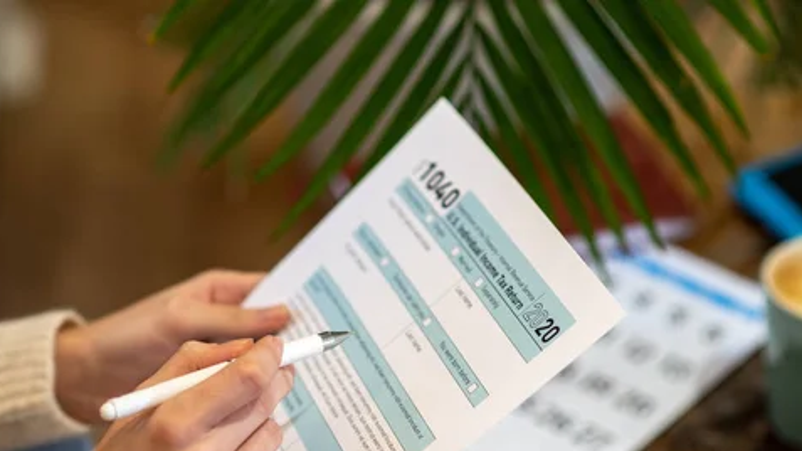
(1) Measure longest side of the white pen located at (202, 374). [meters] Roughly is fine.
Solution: ~0.14 meters
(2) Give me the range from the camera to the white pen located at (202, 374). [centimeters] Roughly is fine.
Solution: ~86 centimeters
